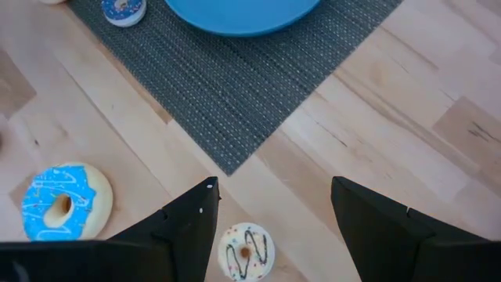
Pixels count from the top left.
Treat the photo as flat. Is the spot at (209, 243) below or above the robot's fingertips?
below
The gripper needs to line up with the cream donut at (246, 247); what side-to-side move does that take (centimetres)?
1.5cm to the left
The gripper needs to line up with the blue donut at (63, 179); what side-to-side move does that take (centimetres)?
18.6cm to the left
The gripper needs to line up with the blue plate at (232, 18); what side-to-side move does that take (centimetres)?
3.0cm to the left
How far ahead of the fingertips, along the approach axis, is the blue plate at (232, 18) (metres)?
0.199m
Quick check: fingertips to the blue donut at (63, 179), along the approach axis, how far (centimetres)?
11.4cm
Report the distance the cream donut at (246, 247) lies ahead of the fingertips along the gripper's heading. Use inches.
3.2in
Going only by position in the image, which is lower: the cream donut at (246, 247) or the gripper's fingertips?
the cream donut at (246, 247)
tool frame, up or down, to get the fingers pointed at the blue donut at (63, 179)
down
